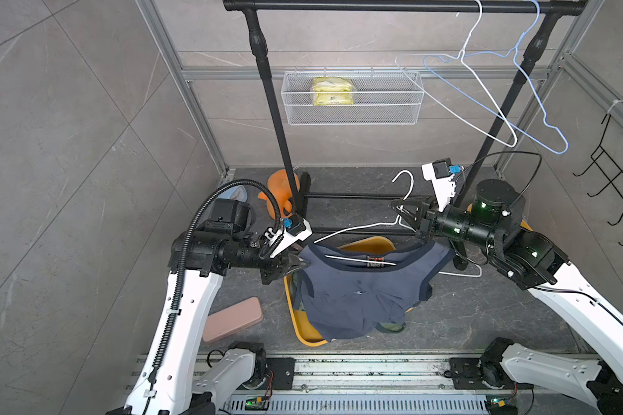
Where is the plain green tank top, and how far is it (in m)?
(392, 326), 0.765 m
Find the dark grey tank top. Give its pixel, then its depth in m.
(341, 294), 0.750 m
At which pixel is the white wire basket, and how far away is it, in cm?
(325, 97), 87.9 cm
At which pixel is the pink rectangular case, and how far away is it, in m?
(219, 323), 0.839 m
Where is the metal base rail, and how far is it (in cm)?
(321, 386), 74.6 cm
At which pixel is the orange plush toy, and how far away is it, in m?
(278, 180), 1.074 m
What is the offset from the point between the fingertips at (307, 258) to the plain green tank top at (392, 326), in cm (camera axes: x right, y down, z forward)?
21.0, 20.7, 11.6
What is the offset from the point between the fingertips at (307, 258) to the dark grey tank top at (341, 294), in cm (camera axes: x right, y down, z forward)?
7.6, 11.6, 10.0
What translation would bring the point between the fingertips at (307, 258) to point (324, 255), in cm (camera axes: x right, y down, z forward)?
3.8, -0.5, 1.2
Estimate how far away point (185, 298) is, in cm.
41.2
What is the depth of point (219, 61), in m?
0.93
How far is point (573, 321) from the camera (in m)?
0.43
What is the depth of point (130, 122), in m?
0.75
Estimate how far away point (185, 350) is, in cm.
39.1
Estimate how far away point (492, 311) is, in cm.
85.9
